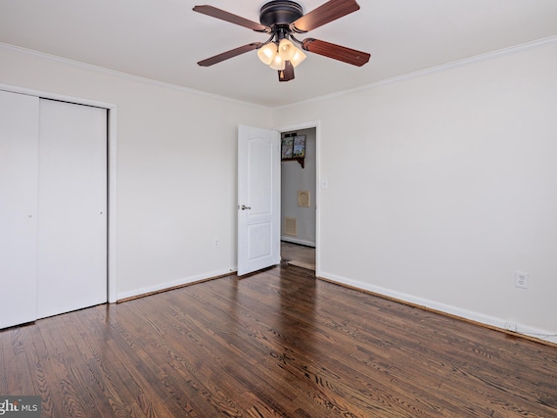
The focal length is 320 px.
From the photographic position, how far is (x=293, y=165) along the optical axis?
6549 mm

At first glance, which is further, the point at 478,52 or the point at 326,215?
the point at 326,215

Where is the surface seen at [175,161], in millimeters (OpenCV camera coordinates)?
(-1211, -567, 3767)

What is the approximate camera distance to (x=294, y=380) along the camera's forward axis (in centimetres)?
201

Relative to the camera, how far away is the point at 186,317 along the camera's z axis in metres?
2.96

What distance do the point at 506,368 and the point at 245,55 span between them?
3.13 meters

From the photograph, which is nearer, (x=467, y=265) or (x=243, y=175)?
(x=467, y=265)

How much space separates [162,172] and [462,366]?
3.36 m

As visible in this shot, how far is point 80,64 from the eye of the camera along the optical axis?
3.01 meters

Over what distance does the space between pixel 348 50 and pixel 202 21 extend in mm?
1041

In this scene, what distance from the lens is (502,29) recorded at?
2256mm

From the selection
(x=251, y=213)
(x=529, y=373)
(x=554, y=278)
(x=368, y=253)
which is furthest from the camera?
(x=251, y=213)

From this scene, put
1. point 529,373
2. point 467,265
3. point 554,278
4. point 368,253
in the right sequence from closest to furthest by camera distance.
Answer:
point 529,373 → point 554,278 → point 467,265 → point 368,253

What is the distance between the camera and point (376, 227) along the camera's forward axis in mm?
3560

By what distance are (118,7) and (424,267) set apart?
3.35 m

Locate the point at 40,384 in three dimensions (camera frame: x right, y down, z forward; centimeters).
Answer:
(-147, 109, 200)

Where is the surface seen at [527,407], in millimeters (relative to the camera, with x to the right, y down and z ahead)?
(1401, 1118, 1736)

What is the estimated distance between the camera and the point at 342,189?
3.89m

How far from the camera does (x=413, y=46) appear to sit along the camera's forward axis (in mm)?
2549

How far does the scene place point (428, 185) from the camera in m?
3.12

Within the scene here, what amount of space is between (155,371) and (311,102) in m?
3.47

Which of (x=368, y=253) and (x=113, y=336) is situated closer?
(x=113, y=336)

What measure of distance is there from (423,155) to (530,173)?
0.90m
